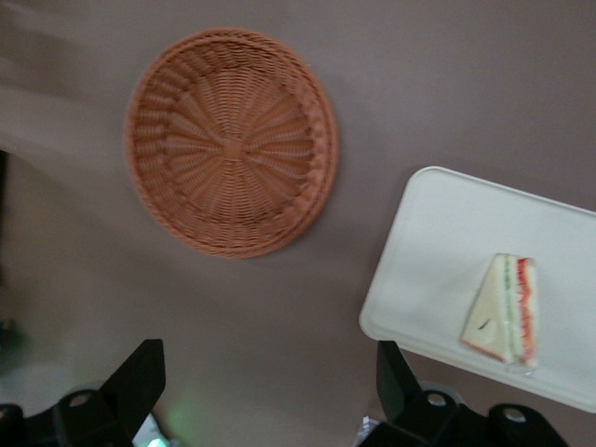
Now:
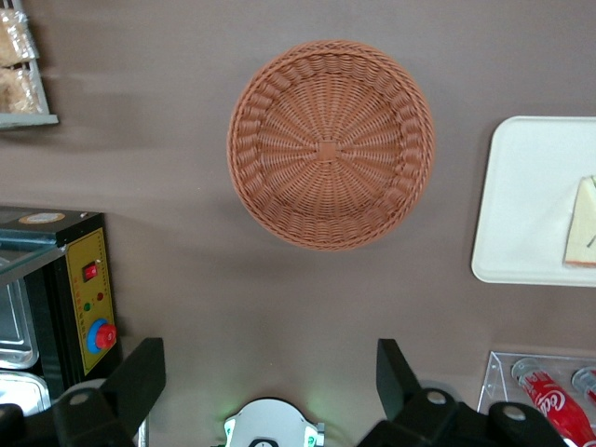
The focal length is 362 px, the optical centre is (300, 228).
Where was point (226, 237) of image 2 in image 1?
[120, 213]
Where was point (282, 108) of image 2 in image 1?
[199, 92]
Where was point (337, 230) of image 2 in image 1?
[224, 235]
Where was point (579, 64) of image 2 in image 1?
[513, 130]
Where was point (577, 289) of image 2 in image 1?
[470, 374]
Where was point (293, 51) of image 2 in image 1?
[210, 33]
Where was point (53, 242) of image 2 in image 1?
out of view
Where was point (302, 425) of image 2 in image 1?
[150, 435]
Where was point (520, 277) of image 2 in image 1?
[411, 344]
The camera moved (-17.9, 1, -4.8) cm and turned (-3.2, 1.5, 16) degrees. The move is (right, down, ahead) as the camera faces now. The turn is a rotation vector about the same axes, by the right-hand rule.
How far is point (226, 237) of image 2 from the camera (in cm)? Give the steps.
Same point in image 1: (120, 213)
Lens distortion: small
Corrected for the turn = (120, 213) rotated by (3.2, -1.5, -16) degrees = (108, 245)
Disparity in x = 108 - 226 = -118 px
Pixels from centre = 108 - 300 = -192 px
Depth = (focal length * move right - pixels from centre * move ahead) / disparity = (362 * (-17.9) - (-192) * (-4.8)) / (-118) = (-6479.8 - 921.6) / (-118) = -7401.4 / (-118) = 62.7 cm
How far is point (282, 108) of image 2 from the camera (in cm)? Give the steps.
Same point in image 1: (199, 92)
Lens distortion: small
Corrected for the turn = (199, 92) rotated by (3.2, -1.5, -16) degrees = (149, 103)
Disparity in x = 149 - 282 = -133 px
Pixels from centre = 149 - 300 = -151 px
Depth = (focal length * move right - pixels from centre * move ahead) / disparity = (362 * (-17.9) - (-151) * (-4.8)) / (-133) = (-6479.8 - 724.8) / (-133) = -7204.6 / (-133) = 54.2 cm
